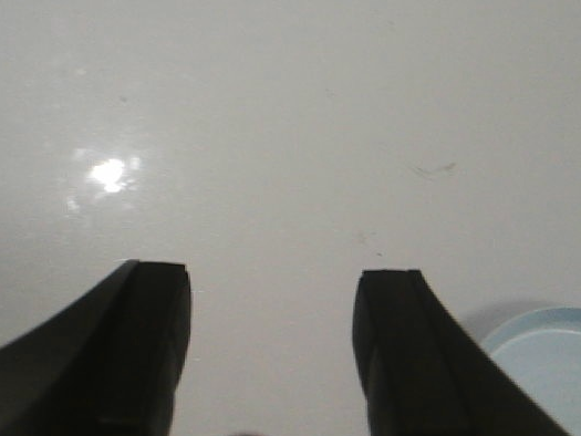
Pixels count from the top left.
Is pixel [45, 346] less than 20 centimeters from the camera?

yes

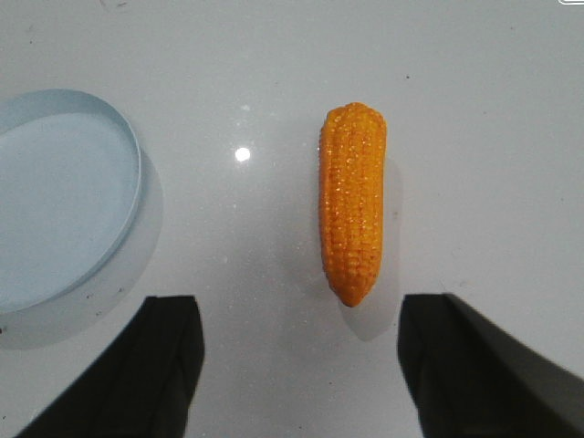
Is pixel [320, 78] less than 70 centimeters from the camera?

yes

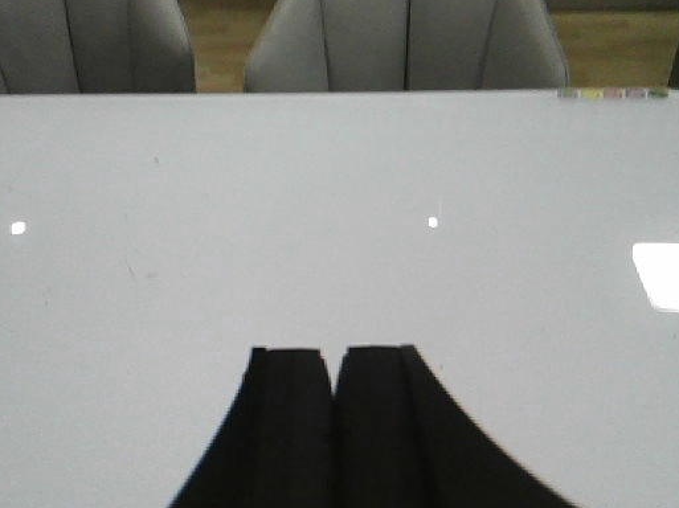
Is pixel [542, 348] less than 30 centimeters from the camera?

no

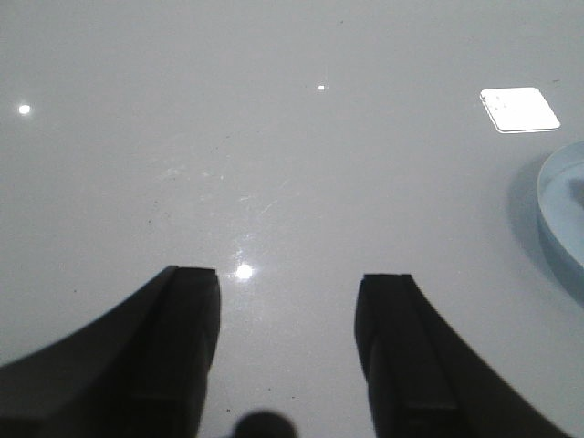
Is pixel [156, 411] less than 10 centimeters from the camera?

yes

